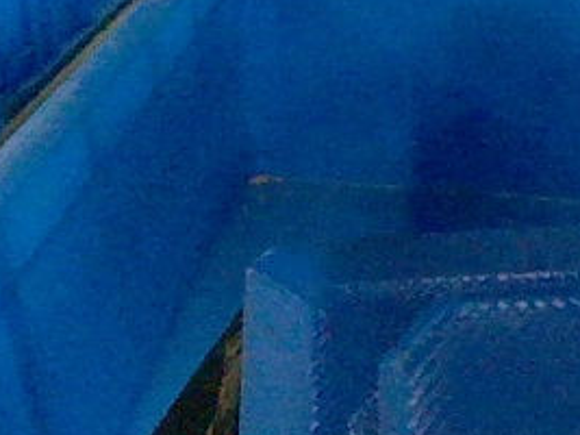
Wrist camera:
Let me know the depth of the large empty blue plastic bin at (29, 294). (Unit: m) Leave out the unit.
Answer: 0.295
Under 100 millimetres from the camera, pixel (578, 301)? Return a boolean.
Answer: True
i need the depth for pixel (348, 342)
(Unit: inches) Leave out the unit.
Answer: 2.8
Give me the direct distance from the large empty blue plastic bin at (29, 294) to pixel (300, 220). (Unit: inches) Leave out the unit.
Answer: 9.7
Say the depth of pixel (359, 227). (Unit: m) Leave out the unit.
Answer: 0.518
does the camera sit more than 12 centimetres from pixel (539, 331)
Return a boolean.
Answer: False
